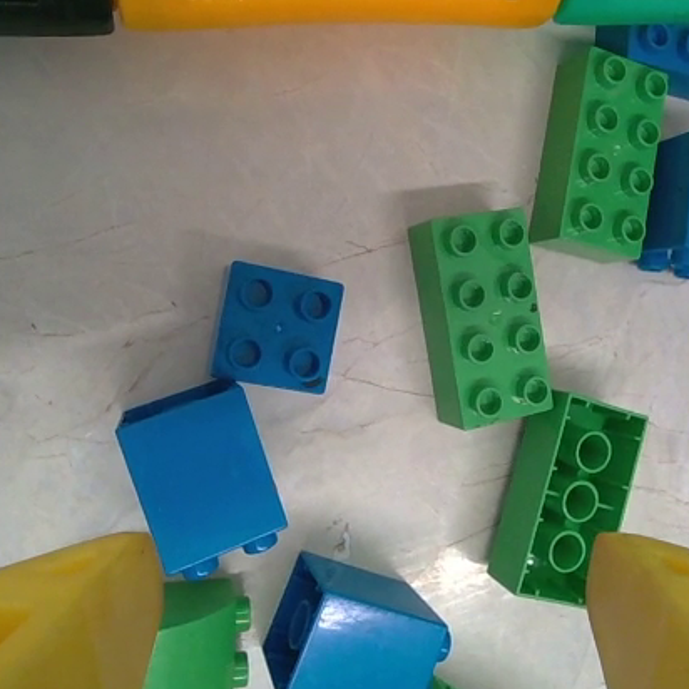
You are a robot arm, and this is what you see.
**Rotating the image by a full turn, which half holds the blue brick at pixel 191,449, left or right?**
left

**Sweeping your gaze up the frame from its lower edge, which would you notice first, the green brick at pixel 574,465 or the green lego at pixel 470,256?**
the green brick

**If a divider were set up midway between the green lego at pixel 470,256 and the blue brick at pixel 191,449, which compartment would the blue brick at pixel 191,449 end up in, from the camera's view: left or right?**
left

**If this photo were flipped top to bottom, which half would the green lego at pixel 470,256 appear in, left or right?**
right

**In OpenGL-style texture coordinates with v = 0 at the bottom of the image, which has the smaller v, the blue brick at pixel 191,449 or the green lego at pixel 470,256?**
the blue brick

